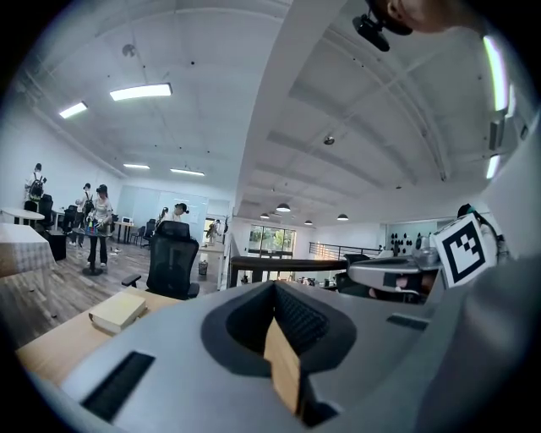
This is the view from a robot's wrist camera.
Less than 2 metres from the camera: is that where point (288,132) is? no
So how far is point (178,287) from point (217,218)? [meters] The distance is about 4.30 metres.
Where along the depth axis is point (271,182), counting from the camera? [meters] Looks like 5.23 metres.
